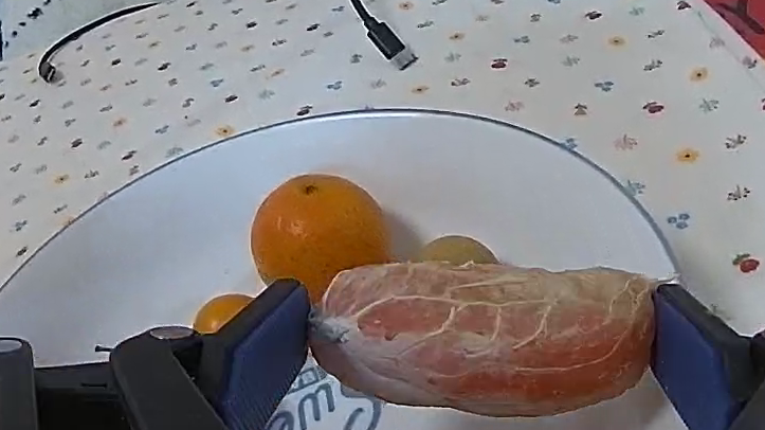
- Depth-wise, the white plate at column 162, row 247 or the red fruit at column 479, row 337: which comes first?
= red fruit
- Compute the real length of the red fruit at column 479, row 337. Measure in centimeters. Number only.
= 5.4
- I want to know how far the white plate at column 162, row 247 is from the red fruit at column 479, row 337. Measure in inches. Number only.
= 6.5
